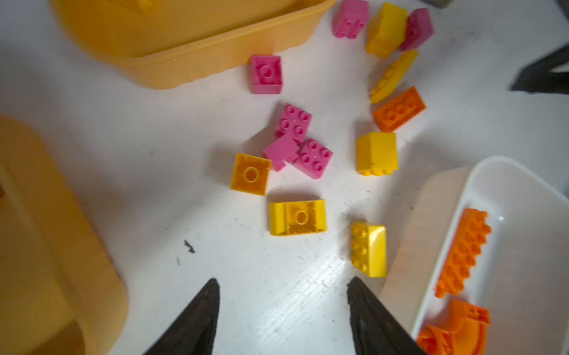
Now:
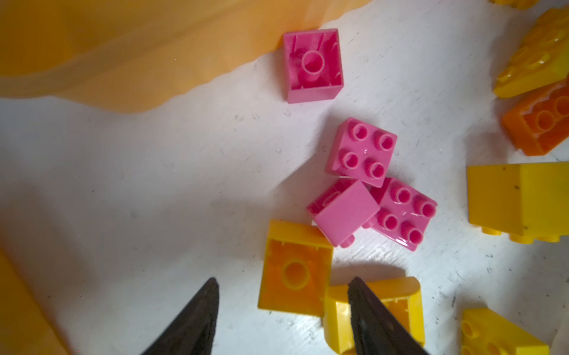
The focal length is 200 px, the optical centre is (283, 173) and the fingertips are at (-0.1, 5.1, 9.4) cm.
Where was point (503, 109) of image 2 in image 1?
[375, 110]
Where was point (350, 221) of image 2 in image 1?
[282, 152]
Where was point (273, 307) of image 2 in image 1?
[238, 189]
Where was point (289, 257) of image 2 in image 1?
[248, 166]
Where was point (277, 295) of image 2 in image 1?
[241, 184]
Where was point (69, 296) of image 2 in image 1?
[102, 204]
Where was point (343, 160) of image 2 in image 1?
[281, 124]
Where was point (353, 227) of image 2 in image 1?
[283, 156]
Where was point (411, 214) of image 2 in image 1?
[318, 157]
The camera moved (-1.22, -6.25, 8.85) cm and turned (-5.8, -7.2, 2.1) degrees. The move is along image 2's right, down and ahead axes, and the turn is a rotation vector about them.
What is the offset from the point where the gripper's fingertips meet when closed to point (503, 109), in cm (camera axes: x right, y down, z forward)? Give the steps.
In image 1: (375, 110)
Lens distortion: small
Corrected for the turn = (375, 110) rotated by (5.8, 7.2, -2.1) degrees = (409, 77)
Shift in x = 409 - 503 = -94 px
Pixels from centre = 409 - 283 = 126 px
Depth = (focal length * move right - pixels from centre * move ahead) / shift = (200 * (-1.22) - 126 * 8.85) / (-94) = (-244 - 1115.1) / (-94) = -1359.1 / (-94) = 14.5 cm
Right of the camera ≈ 16.0 cm
Down from the camera ≈ -4.3 cm
Offset = (right, down, depth) - fingertips = (16.0, -4.3, 14.5) - (-0.1, 5.1, 9.4) = (16.1, -9.4, 5.1) cm
Would the fingertips close on that exact spot? no
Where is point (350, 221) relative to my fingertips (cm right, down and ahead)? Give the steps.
In image 1: (282, 152)
Lens distortion: small
Corrected for the turn = (282, 152) rotated by (5.8, 7.2, -2.1) degrees = (306, 131)
Shift in y = 131 - 221 = -90 px
Pixels from centre = 131 - 173 = -42 px
Depth = (focal length * move down - pixels from centre * move ahead) / shift = (200 * (-6.25) - (-42) * 8.85) / (-90) = (-1250 - (-371.7)) / (-90) = -878.3 / (-90) = 9.8 cm
Right of the camera = (x - centre x) * depth / focal length = (350 - 283) * 9.8 / 200 = 3.3 cm
Down from the camera = (y - centre y) * depth / focal length = (221 - 173) * 9.8 / 200 = 2.4 cm
Offset = (right, down, depth) - fingertips = (3.3, 2.4, 9.8) - (-0.1, 5.1, 9.4) = (3.4, -2.7, 0.4) cm
Would the fingertips close on that exact spot? no
